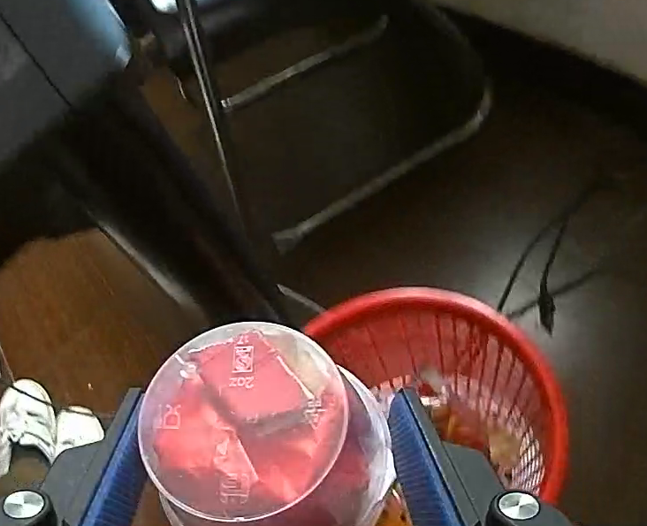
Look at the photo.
Which one is farther, camera-wise: the point at [587, 36] or the point at [623, 371]? Answer in a sentence.
Answer: Comparing the point at [587, 36] with the point at [623, 371], the object at greater depth is the point at [587, 36].
Which one is farther, camera-wise: the point at [417, 204] or the point at [646, 238]? Answer in a sentence.
Answer: Comparing the point at [417, 204] with the point at [646, 238], the object at greater depth is the point at [417, 204].
Which one is farther, camera-wise: the point at [270, 408] or the point at [65, 154]? Answer in a sentence.
Answer: Comparing the point at [270, 408] with the point at [65, 154], the object at greater depth is the point at [65, 154].
What's the camera's distance to the point at [67, 499]? Answer in a sentence.
Answer: Measured from the camera, the point at [67, 499] is 7.9 cm away.
The point at [65, 154] and the point at [270, 408]: distance? Answer in a sentence.
Answer: A straight line from the point at [65, 154] to the point at [270, 408] would be 21.6 cm long.
